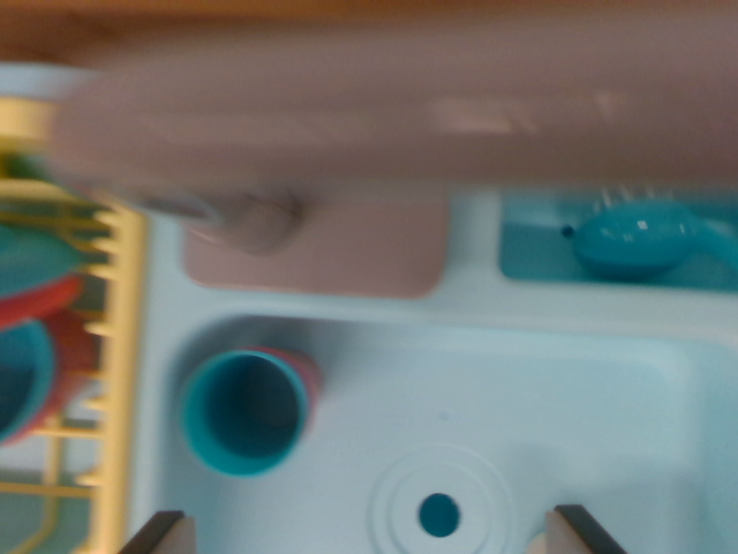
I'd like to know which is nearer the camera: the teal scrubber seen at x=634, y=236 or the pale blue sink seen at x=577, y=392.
The teal scrubber is the nearer one.

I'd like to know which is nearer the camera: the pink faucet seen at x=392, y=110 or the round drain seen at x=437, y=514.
The pink faucet is the nearer one.

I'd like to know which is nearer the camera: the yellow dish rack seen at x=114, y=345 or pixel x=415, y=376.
The yellow dish rack seen at x=114, y=345 is the nearer one.

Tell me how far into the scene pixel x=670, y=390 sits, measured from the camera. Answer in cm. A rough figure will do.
29 cm, roughly.

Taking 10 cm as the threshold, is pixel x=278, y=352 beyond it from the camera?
yep

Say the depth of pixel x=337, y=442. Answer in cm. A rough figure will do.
It's roughly 30 cm from the lens.

